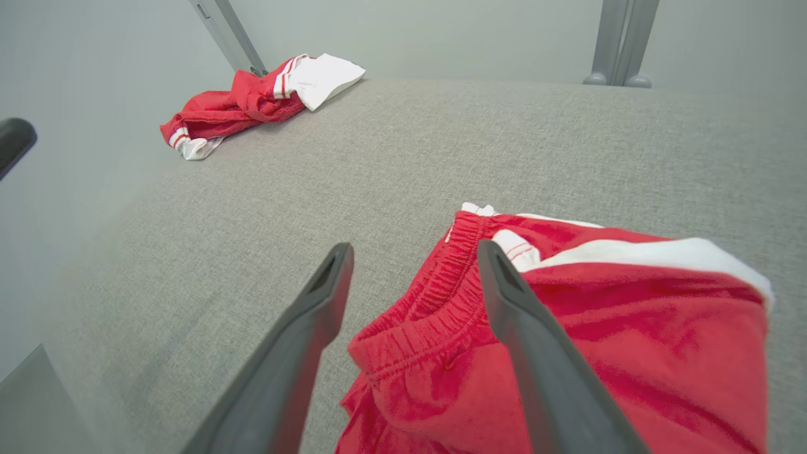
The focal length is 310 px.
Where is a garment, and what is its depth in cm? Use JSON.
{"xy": [265, 99], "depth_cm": 38.1}
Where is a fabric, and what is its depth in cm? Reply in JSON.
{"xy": [174, 289], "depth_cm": 26.8}
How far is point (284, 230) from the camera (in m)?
0.27
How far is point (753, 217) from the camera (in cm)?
17.3
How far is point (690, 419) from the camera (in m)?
0.10
